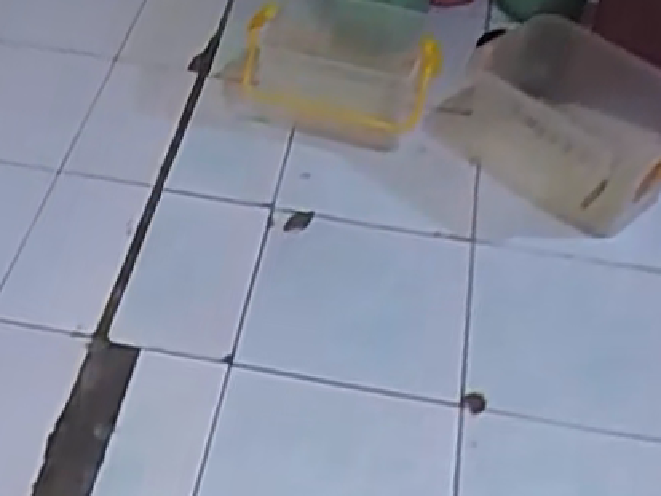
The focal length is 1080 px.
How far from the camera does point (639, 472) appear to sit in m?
1.319

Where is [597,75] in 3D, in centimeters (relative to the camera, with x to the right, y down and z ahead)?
(42.8, -27.7, 174.2)

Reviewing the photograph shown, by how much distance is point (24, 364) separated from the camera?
131.8 centimetres

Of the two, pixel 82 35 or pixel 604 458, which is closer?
pixel 604 458

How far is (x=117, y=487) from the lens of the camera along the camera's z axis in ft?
4.002

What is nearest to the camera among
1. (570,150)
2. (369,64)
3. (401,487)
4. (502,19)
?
(401,487)

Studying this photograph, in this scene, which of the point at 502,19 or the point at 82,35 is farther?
the point at 502,19

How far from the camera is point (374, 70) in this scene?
168.7 centimetres

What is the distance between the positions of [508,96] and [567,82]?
0.209 m

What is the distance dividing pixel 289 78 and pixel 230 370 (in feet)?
1.768

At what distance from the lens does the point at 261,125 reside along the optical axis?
166.9cm

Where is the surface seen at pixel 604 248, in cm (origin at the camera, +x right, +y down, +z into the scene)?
(39.3, -0.1, 157.6)

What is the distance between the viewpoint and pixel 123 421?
1.279 metres

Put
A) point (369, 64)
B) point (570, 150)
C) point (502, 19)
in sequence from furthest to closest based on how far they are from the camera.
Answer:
point (502, 19) → point (369, 64) → point (570, 150)

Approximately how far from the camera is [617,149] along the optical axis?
1489mm

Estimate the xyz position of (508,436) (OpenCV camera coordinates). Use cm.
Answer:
(21.9, 23.1, 135.2)

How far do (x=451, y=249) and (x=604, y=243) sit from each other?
0.230 metres

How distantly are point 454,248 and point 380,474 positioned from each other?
39.6 cm

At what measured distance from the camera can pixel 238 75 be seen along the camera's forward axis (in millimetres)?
1733

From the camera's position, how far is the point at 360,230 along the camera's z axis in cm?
155.2

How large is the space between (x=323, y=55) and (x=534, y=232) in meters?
0.426

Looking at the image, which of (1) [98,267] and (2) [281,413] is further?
(1) [98,267]

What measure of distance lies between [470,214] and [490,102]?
18.2 centimetres
